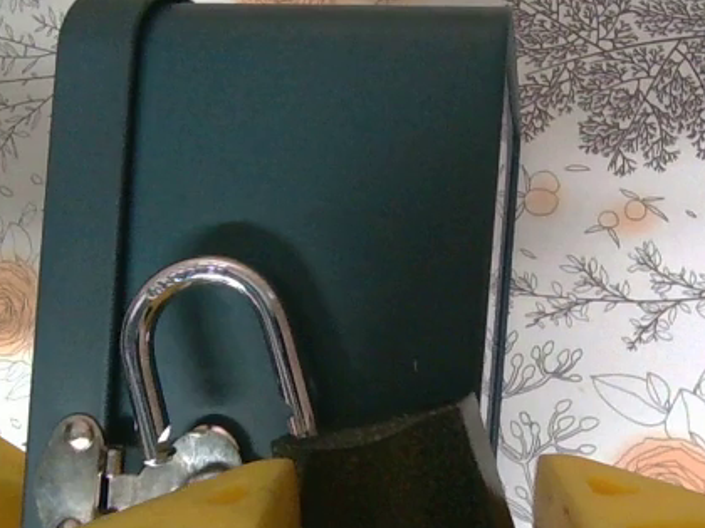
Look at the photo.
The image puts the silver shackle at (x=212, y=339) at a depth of 108 millimetres.
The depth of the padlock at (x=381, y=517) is 98 millimetres.
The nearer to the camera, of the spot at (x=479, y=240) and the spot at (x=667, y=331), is the spot at (x=479, y=240).
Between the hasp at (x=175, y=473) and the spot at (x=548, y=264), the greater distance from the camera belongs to the spot at (x=548, y=264).
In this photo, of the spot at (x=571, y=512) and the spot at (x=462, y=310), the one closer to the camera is the spot at (x=571, y=512).
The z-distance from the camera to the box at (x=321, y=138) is 103 millimetres.
